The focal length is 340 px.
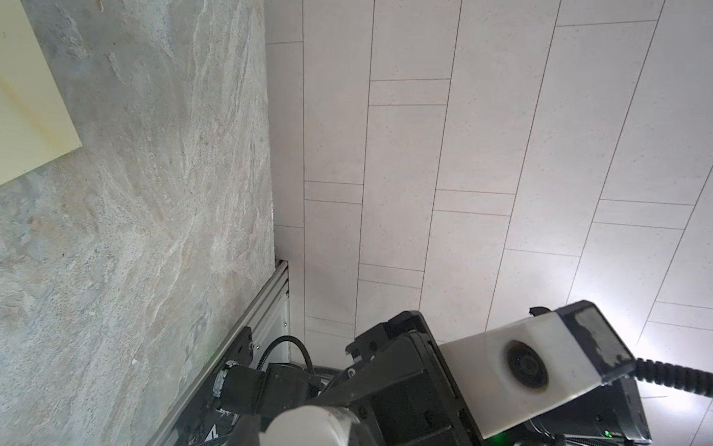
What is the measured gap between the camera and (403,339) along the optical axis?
0.212 metres

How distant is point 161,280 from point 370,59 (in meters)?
0.484

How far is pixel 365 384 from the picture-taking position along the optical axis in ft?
0.598

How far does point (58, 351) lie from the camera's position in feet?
0.748

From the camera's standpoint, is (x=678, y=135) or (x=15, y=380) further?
(x=678, y=135)

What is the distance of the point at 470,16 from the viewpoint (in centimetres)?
58.3

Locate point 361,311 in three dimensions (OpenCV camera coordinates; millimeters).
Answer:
(3, 191, 786)

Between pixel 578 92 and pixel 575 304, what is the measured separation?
52.9cm

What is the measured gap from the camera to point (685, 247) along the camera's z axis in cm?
65.6

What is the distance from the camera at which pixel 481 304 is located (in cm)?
74.0

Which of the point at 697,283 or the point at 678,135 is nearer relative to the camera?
the point at 678,135

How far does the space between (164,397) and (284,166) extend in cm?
45.7

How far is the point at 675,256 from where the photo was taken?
66.2 centimetres

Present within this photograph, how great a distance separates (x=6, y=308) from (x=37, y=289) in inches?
0.86

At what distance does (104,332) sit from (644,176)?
0.770 meters

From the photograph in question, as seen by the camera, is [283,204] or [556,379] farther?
[283,204]

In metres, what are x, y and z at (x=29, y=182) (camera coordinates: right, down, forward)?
(-0.226, -0.027, 0.201)

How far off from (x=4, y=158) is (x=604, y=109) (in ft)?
2.405

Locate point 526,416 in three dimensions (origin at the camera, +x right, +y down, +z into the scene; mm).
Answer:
(75, 82, 169)

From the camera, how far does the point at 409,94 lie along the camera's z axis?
63.0 cm

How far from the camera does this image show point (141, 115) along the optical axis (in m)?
0.300

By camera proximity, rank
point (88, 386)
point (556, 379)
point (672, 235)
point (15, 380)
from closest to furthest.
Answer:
1. point (556, 379)
2. point (15, 380)
3. point (88, 386)
4. point (672, 235)

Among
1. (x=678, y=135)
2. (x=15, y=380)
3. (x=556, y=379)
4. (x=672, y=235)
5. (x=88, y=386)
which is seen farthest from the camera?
(x=672, y=235)
